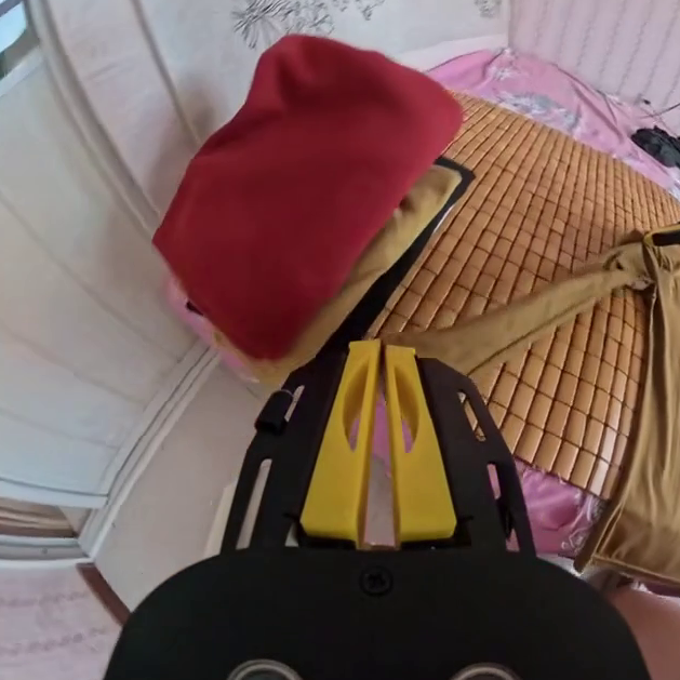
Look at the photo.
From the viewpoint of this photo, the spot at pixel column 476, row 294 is 41 cm away.
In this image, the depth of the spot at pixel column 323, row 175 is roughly 29 cm.
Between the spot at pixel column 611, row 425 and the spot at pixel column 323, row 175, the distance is 47 cm.
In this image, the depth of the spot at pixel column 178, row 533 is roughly 90 cm.
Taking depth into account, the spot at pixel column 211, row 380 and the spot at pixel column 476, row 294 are 101 cm apart.
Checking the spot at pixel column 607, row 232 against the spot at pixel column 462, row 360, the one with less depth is the spot at pixel column 462, row 360.
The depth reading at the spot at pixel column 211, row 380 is 111 cm.
